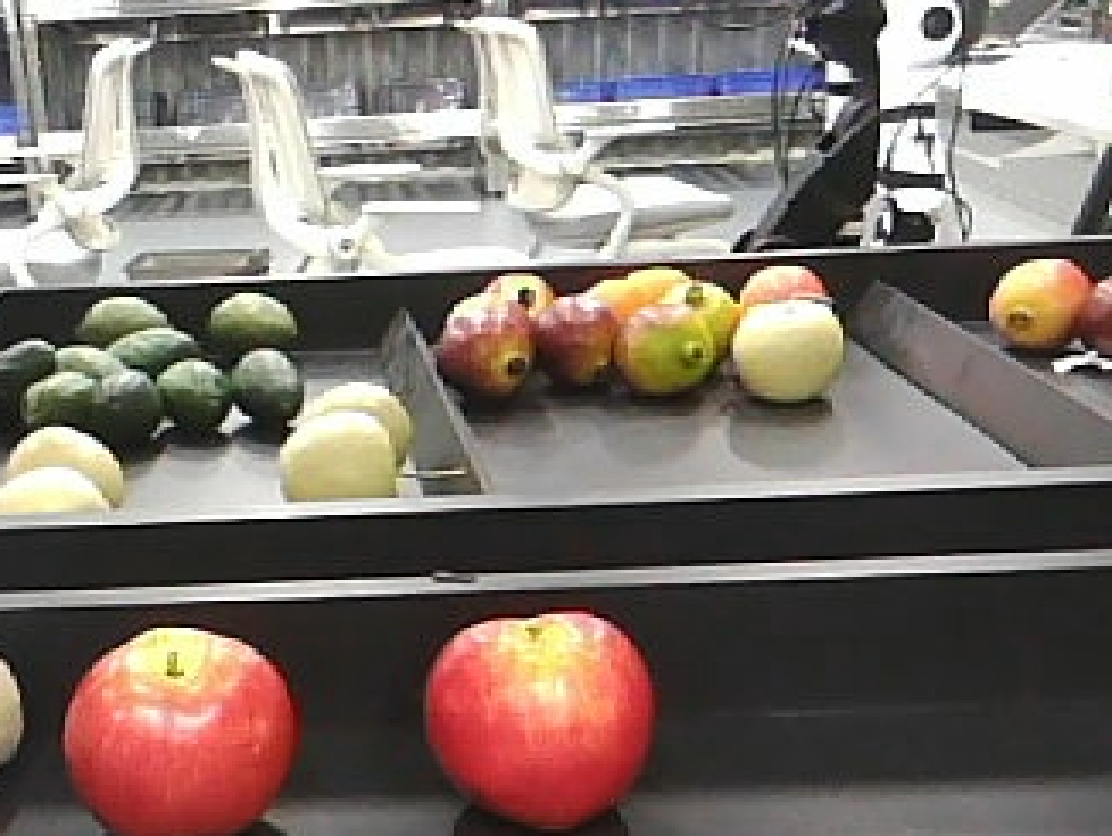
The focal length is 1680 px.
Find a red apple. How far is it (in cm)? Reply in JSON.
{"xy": [179, 731], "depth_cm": 68.1}
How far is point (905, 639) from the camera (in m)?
0.800
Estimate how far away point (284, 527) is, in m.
0.905
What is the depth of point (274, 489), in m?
1.176
